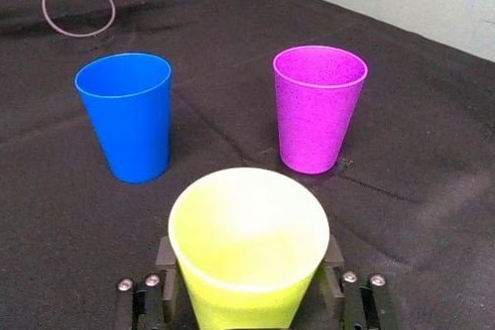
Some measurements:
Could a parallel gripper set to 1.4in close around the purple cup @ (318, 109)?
no
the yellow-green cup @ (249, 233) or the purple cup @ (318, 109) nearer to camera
yellow-green cup
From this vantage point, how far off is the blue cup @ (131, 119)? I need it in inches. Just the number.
9.9
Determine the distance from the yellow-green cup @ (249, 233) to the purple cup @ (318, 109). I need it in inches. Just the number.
4.2
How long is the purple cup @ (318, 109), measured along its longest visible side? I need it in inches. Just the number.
3.8
